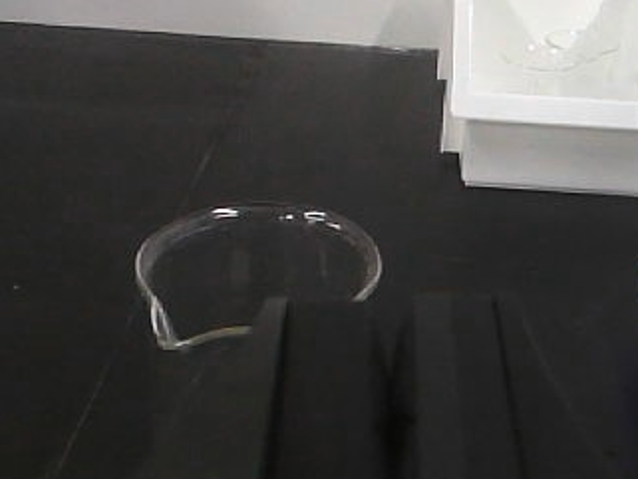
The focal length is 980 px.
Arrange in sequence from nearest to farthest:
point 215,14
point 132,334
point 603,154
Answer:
point 132,334 → point 603,154 → point 215,14

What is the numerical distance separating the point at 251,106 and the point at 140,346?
27.9 cm

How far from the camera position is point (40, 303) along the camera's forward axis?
0.47 metres

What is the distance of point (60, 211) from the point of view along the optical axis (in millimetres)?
545

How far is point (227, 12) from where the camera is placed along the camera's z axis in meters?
0.82

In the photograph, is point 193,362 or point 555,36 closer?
point 193,362

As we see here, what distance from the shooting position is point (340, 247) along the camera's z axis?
0.34 metres

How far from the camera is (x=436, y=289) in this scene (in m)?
0.48

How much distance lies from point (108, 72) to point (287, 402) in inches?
26.54

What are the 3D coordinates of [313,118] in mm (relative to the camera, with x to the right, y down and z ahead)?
(-6, -82, 667)

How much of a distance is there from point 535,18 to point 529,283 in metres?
0.31

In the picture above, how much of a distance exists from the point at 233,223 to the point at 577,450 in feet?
0.88

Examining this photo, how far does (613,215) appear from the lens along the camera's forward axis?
1.813 ft

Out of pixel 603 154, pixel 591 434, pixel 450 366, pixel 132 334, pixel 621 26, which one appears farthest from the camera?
pixel 621 26

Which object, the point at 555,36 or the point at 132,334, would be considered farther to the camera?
the point at 555,36

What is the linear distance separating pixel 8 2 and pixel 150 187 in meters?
0.35

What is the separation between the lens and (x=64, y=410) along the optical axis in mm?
406

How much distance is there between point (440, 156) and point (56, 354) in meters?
0.28

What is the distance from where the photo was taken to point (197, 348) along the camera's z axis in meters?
0.35

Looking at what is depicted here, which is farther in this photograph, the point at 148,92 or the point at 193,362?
the point at 148,92

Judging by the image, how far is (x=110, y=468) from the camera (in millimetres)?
379

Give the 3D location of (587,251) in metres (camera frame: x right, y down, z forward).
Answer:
(0.142, 0.007, 0.518)

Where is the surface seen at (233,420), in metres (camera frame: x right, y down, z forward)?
(-0.008, 0.016, 0.090)
